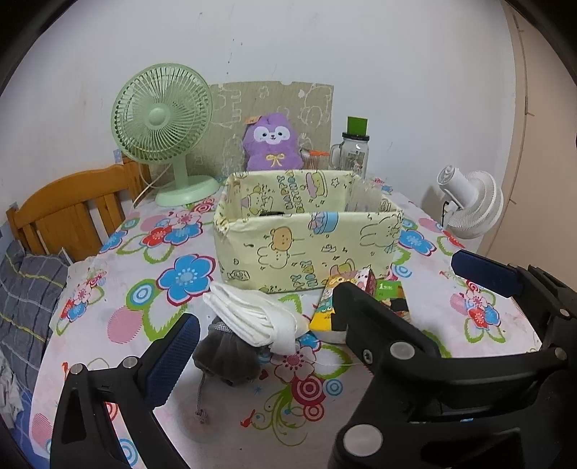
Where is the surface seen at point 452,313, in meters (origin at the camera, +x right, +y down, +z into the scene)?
(0.205, 0.078, 0.219)

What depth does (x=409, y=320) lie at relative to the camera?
19.1 cm

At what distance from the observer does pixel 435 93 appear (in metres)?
0.525

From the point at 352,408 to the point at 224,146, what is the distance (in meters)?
0.651

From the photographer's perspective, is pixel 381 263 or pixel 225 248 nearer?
pixel 225 248

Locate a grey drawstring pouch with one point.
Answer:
[225,355]

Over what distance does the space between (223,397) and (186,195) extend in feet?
1.436

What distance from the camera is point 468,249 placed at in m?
1.004

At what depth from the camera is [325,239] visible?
21.2 centimetres

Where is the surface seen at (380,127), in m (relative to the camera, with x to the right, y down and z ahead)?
(0.292, -0.408, 0.601)

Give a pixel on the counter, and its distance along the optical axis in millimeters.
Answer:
[224, 408], 144 millimeters

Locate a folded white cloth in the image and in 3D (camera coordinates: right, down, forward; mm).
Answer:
(258, 317), at (-23, 46, 150)

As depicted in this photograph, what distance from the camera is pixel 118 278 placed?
25.8cm

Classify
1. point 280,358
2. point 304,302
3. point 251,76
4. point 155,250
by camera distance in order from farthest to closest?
point 251,76, point 155,250, point 304,302, point 280,358

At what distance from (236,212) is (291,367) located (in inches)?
8.13

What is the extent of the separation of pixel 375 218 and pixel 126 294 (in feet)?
1.052

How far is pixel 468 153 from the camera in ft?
2.236

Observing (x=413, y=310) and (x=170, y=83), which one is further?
(x=170, y=83)

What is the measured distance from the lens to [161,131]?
0.321m

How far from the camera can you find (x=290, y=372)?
17.5 cm
